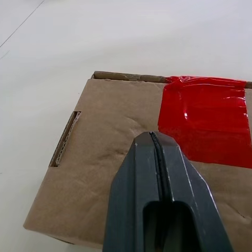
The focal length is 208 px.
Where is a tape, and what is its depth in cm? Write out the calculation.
Position in the image: (208, 120)
Endpoints: (159, 114), (249, 124)
Apparent size = sqrt((249 - 159)^2 + (124 - 114)^2) = 91 px
True size ≈ 4.6 cm
Depth = focal length * true size / apparent size = 208 * 4.6 / 91 = 10.5 cm
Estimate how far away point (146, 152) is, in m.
0.07
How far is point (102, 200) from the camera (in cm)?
8.7
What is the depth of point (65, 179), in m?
0.10
